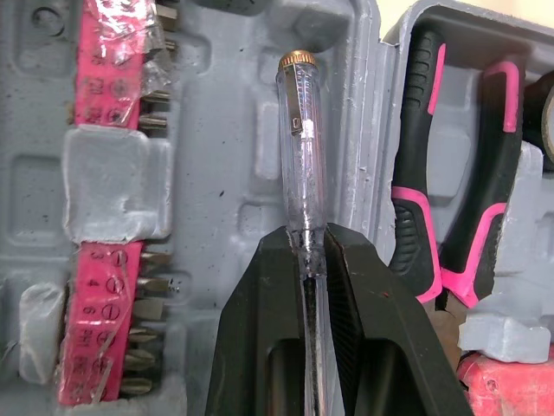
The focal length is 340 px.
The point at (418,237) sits 4.7 inches from the camera.
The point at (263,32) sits 4.3 inches from the camera.
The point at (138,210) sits 3.7 inches from the camera.
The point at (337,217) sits 4.3 inches from the camera.
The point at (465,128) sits 5.3 inches from the camera.
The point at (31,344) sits 3.5 inches from the camera.
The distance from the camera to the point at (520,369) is 5.5 inches.
